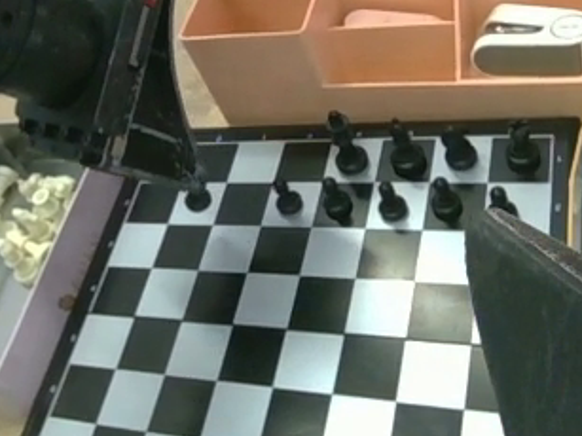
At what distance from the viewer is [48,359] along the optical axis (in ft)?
1.561

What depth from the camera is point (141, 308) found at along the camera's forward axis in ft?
1.570

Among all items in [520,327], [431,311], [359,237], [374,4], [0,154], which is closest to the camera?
[520,327]

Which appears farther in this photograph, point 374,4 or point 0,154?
point 0,154

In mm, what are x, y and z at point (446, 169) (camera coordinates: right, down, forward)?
(86, -28, 467)

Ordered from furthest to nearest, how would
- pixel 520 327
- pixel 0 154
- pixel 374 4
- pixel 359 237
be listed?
pixel 0 154
pixel 374 4
pixel 359 237
pixel 520 327

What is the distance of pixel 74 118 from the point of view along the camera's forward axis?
37.0 cm

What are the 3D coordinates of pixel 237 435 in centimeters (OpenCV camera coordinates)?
(-2.7, 10.6, 41.4)

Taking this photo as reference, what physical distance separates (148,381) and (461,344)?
166mm

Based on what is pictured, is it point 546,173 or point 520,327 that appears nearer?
point 520,327

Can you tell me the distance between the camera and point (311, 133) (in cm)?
51.3

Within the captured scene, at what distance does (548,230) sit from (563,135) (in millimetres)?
62

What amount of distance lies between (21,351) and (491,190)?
10.54 inches

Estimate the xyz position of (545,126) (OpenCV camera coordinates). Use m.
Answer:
(0.140, -0.052, 0.465)

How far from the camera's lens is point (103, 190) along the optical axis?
1.714 feet

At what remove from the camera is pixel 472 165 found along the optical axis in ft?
1.520

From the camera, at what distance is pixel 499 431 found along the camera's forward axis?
0.379 meters

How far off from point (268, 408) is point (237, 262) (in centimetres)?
9.1

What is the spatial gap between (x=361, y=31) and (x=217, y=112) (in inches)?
5.20

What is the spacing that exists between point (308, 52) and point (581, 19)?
15.0cm

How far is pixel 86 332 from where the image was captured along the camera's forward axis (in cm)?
48.0

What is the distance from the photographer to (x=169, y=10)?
15.55 inches

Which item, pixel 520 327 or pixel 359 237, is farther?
pixel 359 237
